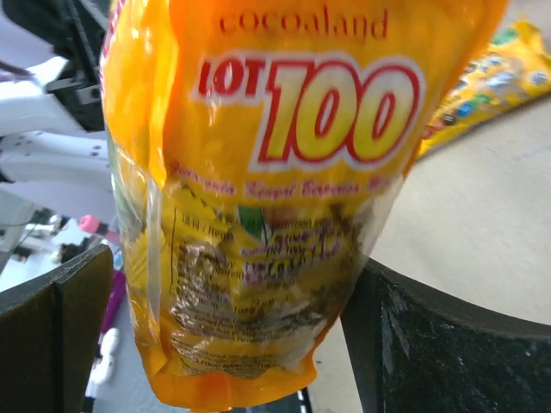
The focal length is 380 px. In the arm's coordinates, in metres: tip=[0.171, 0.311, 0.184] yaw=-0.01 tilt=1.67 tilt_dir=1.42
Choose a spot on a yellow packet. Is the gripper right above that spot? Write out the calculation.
Yellow packet: pixel (516, 73)
Going straight down, the gripper lands at: (469, 368)
Error right in the image ≈ 0.128 m
Error up in the image ≈ 0.146 m
Image right, in the arm's axes = (cos(yaw), sin(yaw)) = (cos(-0.01), sin(-0.01)) = (1.000, -0.010)
Image up, in the arm's axes = (-sin(yaw), cos(yaw)) = (0.010, 1.000)
Move = error right × image right + error up × image up = 0.128 × (1.000, -0.010) + 0.146 × (0.010, 1.000) = (0.129, 0.145) m
New position = tip + move = (0.171, 0.311) + (0.129, 0.145) = (0.300, 0.456) m
Length of the move = √(0.129² + 0.145²) = 0.194 m
Lined up (within 0.02 m)? 0.194 ≥ 0.02, so no
